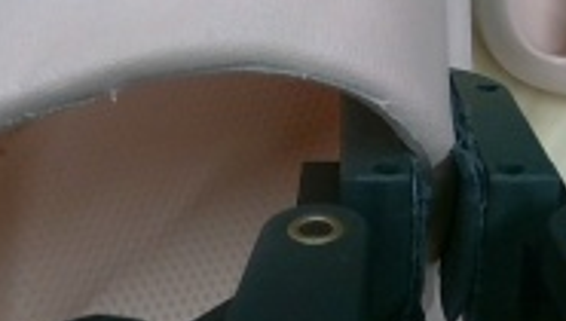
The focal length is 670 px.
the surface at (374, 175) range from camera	8.5 centimetres
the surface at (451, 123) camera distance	9.8 centimetres
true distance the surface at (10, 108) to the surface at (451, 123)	6.1 centimetres
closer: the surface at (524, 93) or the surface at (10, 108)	the surface at (10, 108)
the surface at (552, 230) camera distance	7.3 centimetres
